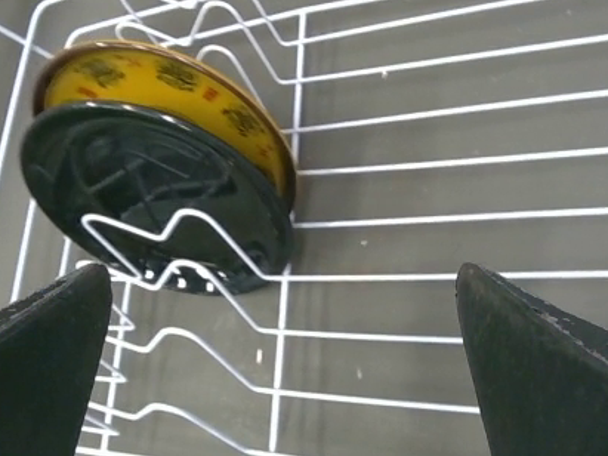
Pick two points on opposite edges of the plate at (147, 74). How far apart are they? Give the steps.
True size ≈ 12.6 cm
Opposite edges: (50, 62), (289, 151)
Apparent size = √((289 - 50)² + (151 - 62)²) = 255 px
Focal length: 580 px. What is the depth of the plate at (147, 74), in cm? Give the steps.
Depth = focal length × true size / apparent size = 580 × 12.6 / 255 = 28.7 cm
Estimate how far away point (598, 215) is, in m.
0.280
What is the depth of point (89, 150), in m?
0.282
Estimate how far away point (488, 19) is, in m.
0.335
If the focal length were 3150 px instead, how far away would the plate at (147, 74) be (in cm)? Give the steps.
Depth = focal length × true size / apparent size = 3150 × 12.6 / 255 = 155.6 cm
